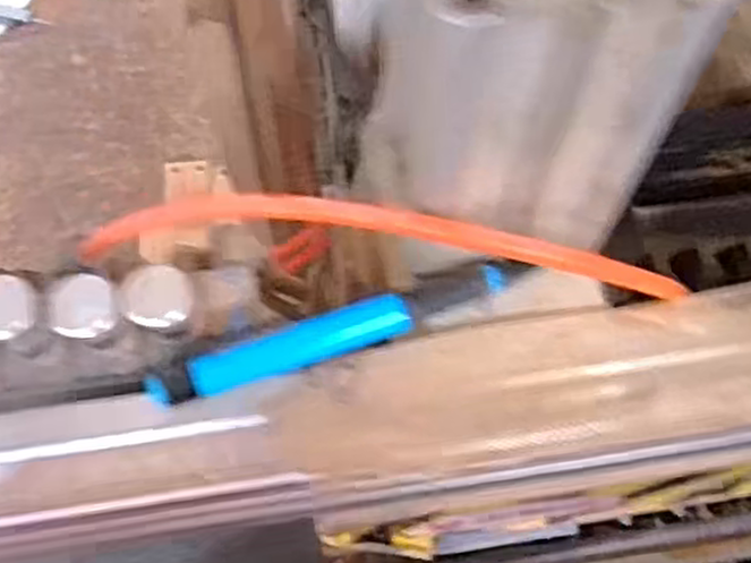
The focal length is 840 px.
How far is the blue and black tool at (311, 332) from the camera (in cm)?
25.8
